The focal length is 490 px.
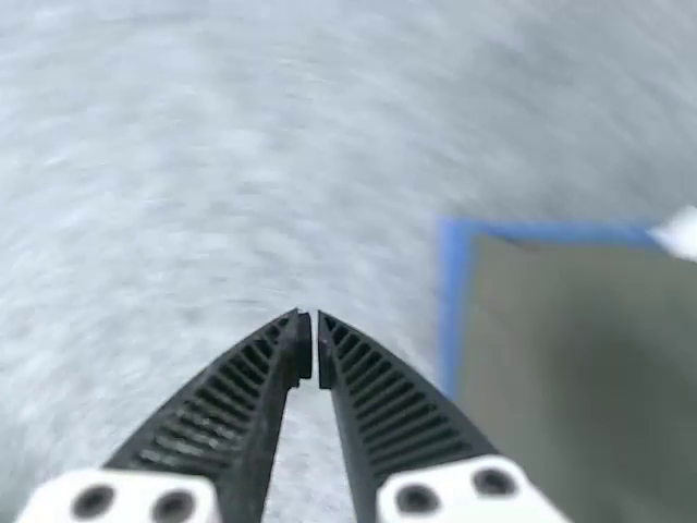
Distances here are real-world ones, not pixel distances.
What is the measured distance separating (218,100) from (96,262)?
134 mm

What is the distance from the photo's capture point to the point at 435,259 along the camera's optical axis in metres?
0.291

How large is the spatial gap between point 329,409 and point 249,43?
23.1 cm

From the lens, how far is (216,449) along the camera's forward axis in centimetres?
8.7

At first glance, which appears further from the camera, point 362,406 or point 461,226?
point 461,226

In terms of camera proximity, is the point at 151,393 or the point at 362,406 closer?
the point at 362,406

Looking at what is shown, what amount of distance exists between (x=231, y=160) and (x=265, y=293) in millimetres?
87

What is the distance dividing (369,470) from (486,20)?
0.905 feet

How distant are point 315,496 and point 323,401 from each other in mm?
56

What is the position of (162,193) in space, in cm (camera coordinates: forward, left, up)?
(32.2, 11.7, 4.0)

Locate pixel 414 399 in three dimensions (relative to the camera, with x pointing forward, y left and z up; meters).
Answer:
(0.100, -0.014, -0.029)

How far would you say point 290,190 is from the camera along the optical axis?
30.8 centimetres

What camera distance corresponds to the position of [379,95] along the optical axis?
0.297 metres

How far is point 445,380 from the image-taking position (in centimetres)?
28.6

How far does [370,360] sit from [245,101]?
0.243 m

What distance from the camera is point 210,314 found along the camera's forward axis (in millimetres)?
314

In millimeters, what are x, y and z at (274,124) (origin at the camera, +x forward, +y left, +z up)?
(310, 42, 82)

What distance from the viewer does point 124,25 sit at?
325 millimetres

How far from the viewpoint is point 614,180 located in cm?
27.3

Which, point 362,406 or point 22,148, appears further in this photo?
point 22,148

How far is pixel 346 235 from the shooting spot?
0.986 ft
